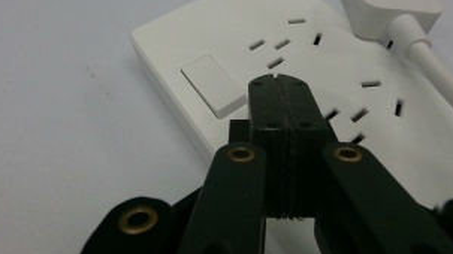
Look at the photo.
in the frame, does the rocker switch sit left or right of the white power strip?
left
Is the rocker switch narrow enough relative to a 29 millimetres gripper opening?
yes
